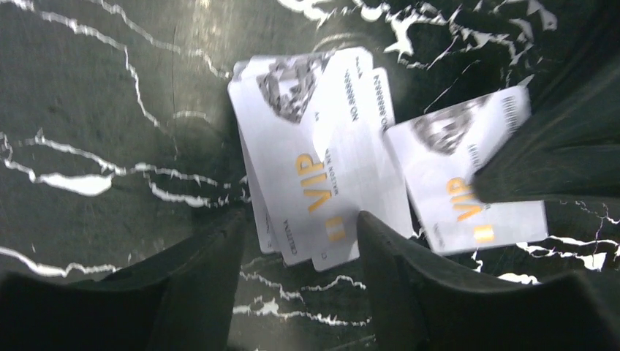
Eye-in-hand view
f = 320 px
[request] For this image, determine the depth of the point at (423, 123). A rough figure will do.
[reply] 5 inches
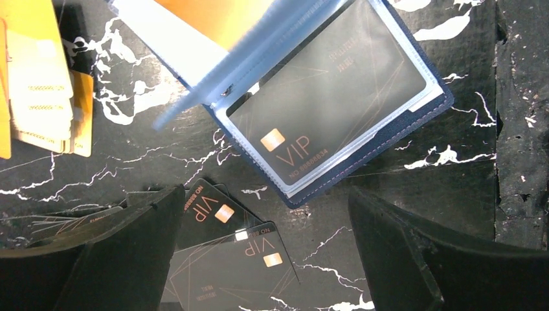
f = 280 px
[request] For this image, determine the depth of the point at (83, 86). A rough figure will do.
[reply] 7 inches
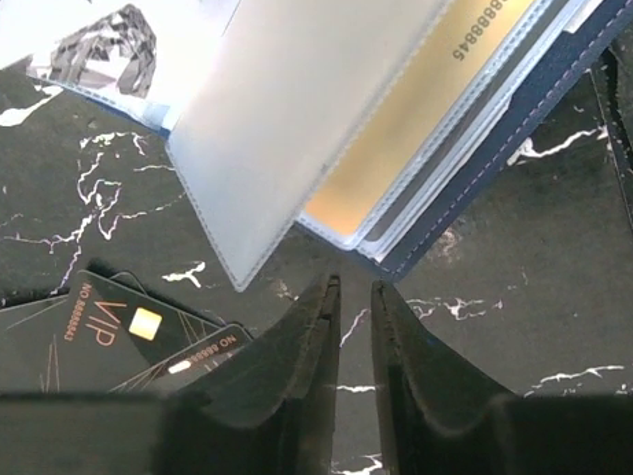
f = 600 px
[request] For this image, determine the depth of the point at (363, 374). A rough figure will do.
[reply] 8 inches
